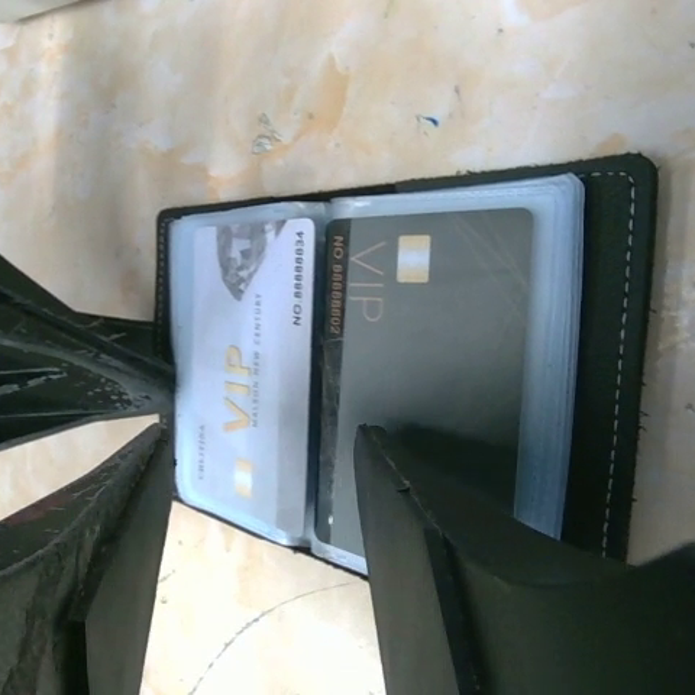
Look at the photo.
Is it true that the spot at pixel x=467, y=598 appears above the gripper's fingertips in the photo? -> no
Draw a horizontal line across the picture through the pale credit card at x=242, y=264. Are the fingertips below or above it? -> below
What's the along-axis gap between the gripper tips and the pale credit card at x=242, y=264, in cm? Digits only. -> 6.0
